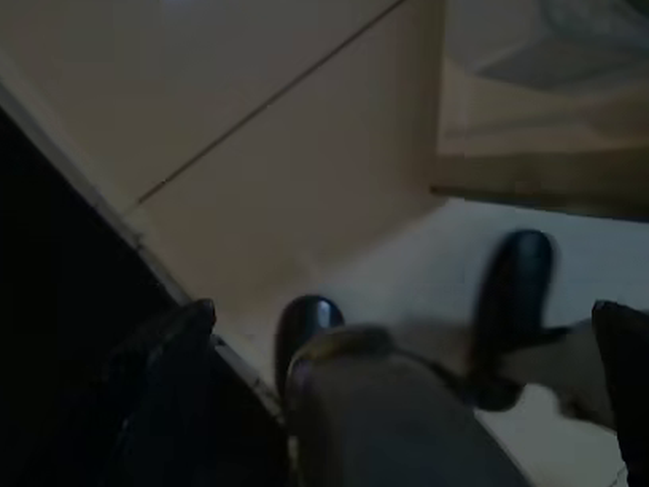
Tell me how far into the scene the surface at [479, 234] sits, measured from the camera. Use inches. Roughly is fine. 26 in.
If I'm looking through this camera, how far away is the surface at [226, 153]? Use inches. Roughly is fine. 25 in.
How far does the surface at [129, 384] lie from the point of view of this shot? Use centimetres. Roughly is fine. 8 cm.
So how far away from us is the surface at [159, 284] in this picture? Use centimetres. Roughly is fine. 66 cm.
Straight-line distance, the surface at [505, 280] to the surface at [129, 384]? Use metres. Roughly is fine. 0.62 m.
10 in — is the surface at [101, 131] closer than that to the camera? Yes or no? No.
